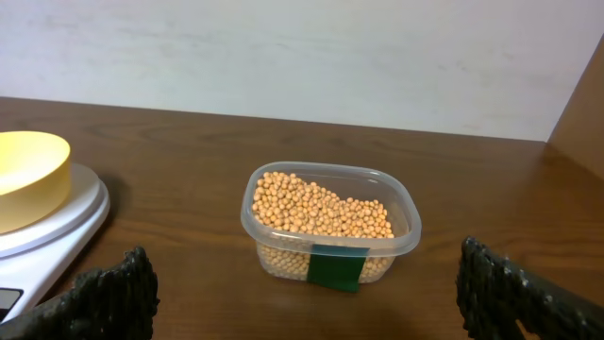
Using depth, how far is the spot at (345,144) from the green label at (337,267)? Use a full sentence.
The distance from the spot at (345,144) to the green label at (337,267) is 31.2 cm.
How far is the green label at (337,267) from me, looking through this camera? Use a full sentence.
From where the picture was taken, the green label at (337,267) is about 26.4 cm away.
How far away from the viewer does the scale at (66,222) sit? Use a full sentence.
Measured from the camera, the scale at (66,222) is 28.2 cm away.
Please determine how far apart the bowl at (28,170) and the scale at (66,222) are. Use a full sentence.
Measured in 3D, the distance from the bowl at (28,170) to the scale at (66,222) is 8.3 cm.
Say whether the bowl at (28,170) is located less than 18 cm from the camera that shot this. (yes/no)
no
